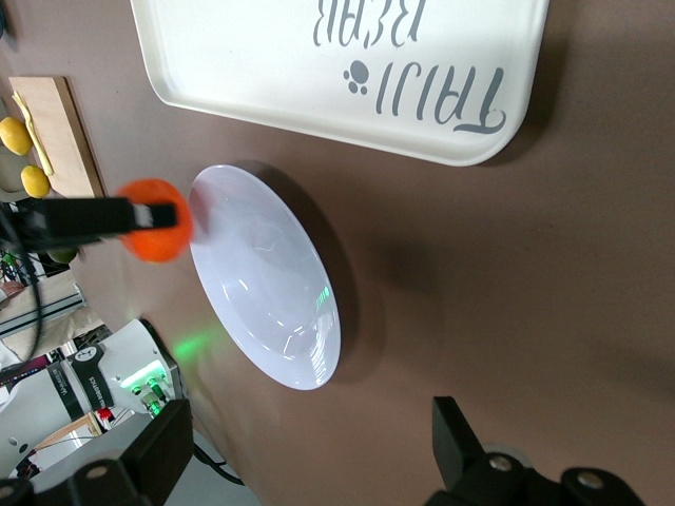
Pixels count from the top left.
farther from camera: the orange located at (158, 247) or pixel (70, 219)? Reply in plain English.
Answer: Between the orange located at (158, 247) and pixel (70, 219), the greater distance from the camera belongs to the orange located at (158, 247).
I'd like the distance from the camera to the plate located at (268, 279). Reply in plain English.
Answer: From the look of it, the plate located at (268, 279) is 40.2 cm from the camera.
Is pixel (22, 443) more distant from the camera than 30 cm?
Answer: yes
What distance separates pixel (46, 423) from the camera? Reply in plain English.
Answer: The camera sees pixel (46, 423) at a depth of 69.6 cm.
